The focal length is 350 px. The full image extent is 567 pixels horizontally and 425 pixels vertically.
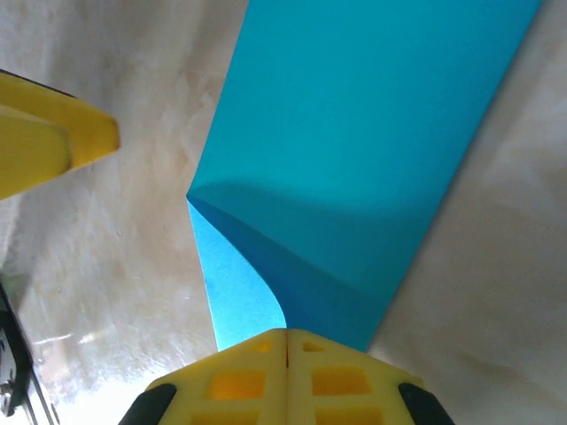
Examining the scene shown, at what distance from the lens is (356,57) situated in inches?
4.29

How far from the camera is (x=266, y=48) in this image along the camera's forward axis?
0.133 m

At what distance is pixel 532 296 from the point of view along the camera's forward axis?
8.1cm

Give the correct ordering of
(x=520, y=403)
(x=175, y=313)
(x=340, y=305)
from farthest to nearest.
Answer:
(x=175, y=313) > (x=340, y=305) > (x=520, y=403)

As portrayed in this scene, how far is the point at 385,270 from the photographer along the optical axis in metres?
0.103

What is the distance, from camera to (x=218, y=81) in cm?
15.3

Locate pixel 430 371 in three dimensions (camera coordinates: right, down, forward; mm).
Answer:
(41, 43, 96)

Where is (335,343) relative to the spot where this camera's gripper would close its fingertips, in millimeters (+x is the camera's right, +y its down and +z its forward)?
(11, -6, -13)

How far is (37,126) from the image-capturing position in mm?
102

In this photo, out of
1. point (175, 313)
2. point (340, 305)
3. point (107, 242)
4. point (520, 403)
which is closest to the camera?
point (520, 403)

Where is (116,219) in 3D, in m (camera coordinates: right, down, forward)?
(-0.102, 0.002, 0.211)

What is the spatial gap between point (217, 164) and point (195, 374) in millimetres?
98

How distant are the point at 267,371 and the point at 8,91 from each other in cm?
16.2

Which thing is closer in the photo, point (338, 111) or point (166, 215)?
point (338, 111)

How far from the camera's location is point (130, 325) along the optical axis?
7.81 inches

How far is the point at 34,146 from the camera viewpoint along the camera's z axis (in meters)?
0.102

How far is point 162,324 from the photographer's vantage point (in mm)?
178

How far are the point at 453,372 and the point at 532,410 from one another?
18 mm

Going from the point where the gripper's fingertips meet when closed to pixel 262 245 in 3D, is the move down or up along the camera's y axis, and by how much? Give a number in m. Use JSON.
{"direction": "up", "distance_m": 0.024}

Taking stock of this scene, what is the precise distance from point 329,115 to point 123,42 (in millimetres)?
162

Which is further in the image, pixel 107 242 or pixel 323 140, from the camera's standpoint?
pixel 107 242

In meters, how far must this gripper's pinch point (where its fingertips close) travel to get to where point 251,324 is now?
0.043

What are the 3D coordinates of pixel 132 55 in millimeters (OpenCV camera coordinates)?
(-88, -94, 201)

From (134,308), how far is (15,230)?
0.778ft

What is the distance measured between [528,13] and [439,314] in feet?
0.254

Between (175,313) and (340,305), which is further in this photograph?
(175,313)

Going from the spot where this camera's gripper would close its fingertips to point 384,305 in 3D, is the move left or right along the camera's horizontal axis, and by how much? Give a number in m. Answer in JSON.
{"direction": "right", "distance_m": 0.029}
